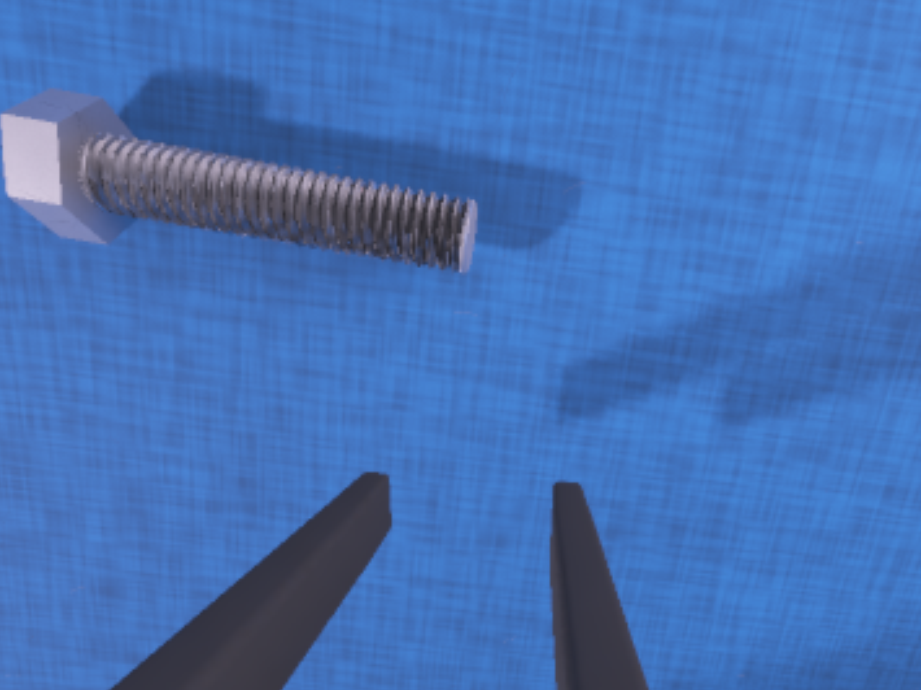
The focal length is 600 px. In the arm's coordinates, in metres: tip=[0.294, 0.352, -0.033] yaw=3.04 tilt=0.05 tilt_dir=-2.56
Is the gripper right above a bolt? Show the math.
Bolt: at (208, 190)
Spot straight below the gripper: (485, 454)
Gap right in the image: about -0.068 m
Gap up in the image: about 0.074 m
Image right, in the arm's axes = (cos(yaw), sin(yaw)) = (cos(3.04), sin(3.04)) = (-0.995, 0.101)
Image up, in the arm's axes = (-sin(yaw), cos(yaw)) = (-0.101, -0.995)
Move = gap right * image right + gap up * image up = -0.068 * (-0.995, 0.101) + 0.074 * (-0.101, -0.995) = (0.060, -0.080) m
New position = tip + move = (0.294, 0.352) + (0.060, -0.080) = (0.354, 0.272) m
Distance to move = sqrt(0.060^2 + (-0.080)^2) = 0.100 m
Lined up (within 0.02 m)? 0.100 >= 0.02, so no
